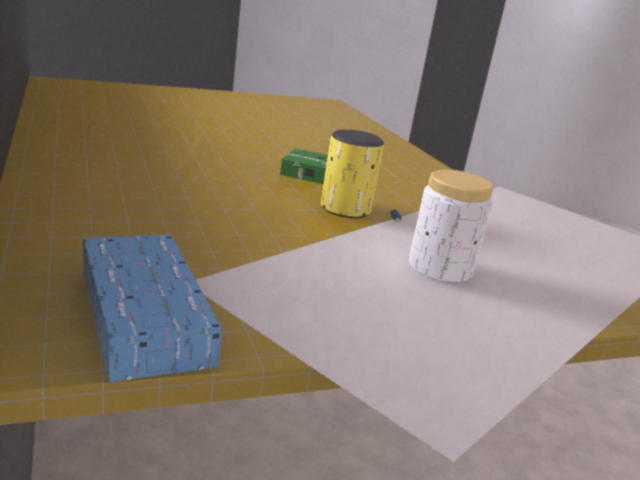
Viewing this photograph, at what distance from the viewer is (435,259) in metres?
0.715

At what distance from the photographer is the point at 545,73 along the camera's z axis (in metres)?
3.501

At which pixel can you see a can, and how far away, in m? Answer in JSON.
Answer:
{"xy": [351, 173], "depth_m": 0.849}

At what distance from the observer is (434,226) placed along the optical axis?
705mm

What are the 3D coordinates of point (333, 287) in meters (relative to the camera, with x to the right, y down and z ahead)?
(0.015, 0.051, 0.678)

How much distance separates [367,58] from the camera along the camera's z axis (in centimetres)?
404.8

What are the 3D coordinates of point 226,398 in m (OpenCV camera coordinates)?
(-0.078, 0.132, 0.523)

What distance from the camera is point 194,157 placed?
1.032m

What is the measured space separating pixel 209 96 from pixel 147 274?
39.31 inches

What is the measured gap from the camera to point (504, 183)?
378.9 centimetres

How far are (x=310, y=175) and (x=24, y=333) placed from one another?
0.561 m

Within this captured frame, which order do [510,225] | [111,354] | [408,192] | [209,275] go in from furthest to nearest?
[408,192]
[510,225]
[209,275]
[111,354]

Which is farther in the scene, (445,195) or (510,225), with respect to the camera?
(510,225)

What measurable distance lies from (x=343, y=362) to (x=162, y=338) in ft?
0.526

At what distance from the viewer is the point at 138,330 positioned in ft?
1.578

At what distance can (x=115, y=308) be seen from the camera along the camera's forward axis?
1.656 ft

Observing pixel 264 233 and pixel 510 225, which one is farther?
pixel 510 225

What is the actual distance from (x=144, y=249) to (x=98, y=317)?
0.102 m
